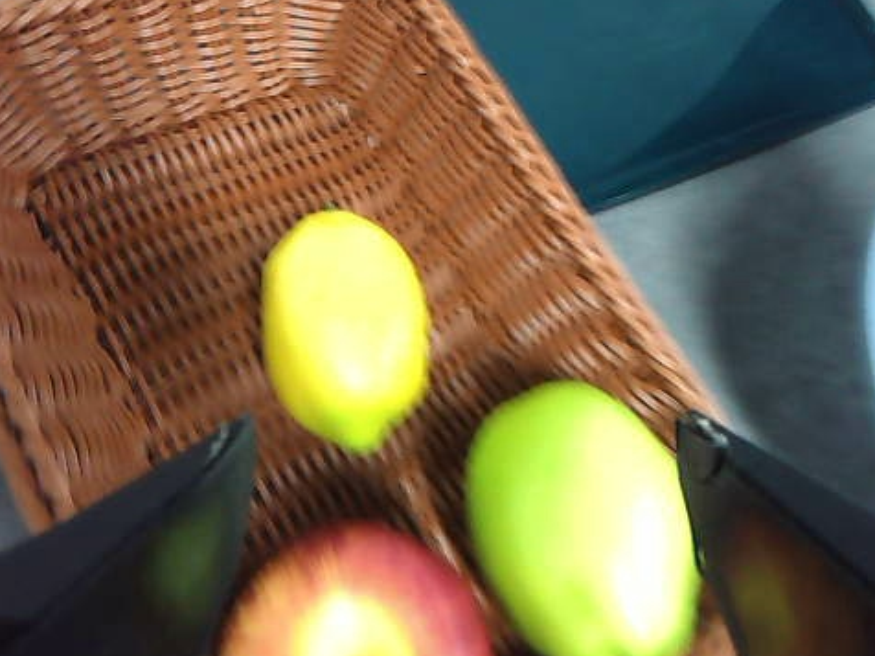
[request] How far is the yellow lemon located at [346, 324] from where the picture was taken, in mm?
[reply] About 263 millimetres.
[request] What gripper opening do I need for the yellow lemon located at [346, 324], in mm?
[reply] About 55 millimetres.
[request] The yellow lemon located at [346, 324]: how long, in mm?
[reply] About 79 millimetres.
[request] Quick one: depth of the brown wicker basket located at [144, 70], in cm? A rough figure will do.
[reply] About 31 centimetres.
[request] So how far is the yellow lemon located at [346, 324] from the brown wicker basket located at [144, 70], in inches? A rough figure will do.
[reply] About 5 inches.
